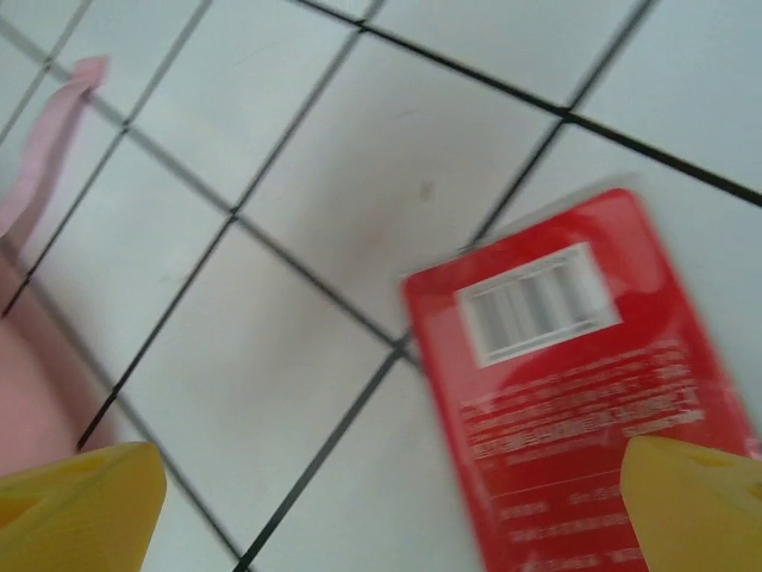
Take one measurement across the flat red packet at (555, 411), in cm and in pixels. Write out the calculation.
True size: about 8.0 cm
Edges: (451, 456), (710, 345)
Size in the image = sqrt((710 - 451)^2 + (456 - 345)^2) = 282 px
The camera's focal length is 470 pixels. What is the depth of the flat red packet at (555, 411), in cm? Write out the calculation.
Depth = focal length * true size / size in the image = 470 * 8.0 / 282 = 13.3 cm
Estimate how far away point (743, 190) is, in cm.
13.6
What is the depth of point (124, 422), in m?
0.210
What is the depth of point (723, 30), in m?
0.147
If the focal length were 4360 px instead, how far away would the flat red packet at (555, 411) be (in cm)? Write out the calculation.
Depth = focal length * true size / size in the image = 4360 * 8.0 / 282 = 123.7 cm
